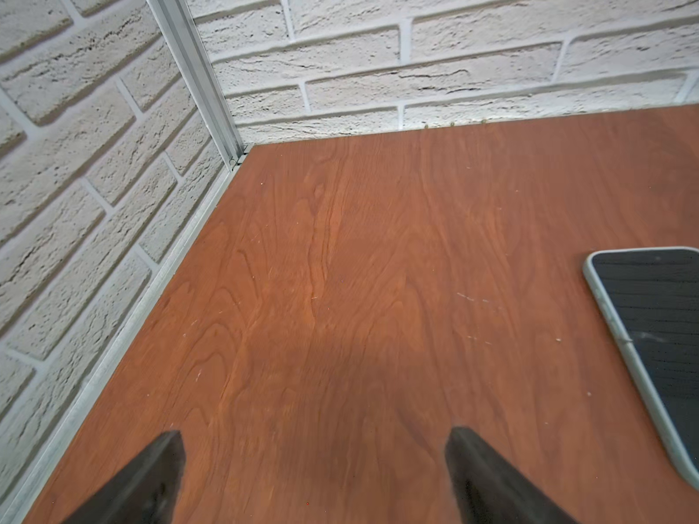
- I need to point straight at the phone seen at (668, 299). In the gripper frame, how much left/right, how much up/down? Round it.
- Right 24 cm and down 2 cm
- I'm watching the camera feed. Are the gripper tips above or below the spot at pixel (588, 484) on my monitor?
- Above
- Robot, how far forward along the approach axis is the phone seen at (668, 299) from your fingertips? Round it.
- Approx. 11 cm
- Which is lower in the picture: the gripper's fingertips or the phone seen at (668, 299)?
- The gripper's fingertips
